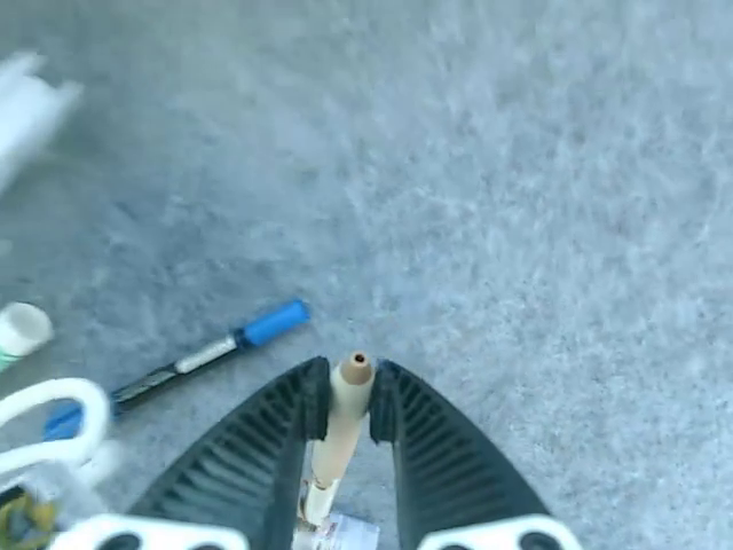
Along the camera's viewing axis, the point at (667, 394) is 7.8 in out.
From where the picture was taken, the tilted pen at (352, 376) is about 4.6 in away.
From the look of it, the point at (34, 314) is 9.0 in from the camera.
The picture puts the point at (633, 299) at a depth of 7.6 in.
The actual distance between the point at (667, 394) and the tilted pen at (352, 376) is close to 5.7 in.
